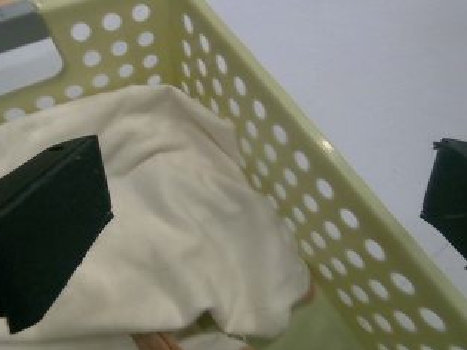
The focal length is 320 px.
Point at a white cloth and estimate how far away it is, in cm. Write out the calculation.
Position in the image: (193, 255)
Edges: (101, 96), (129, 333)
Size in the image = √((129 - 101)² + (333 - 96)²) = 239 px
Real size ≈ 11.2 cm
Depth = focal length × real size / size in the image = 320 × 11.2 / 239 = 15.0 cm
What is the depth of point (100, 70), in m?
0.169
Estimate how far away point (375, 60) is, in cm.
26.2
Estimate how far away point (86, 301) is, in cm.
13.0
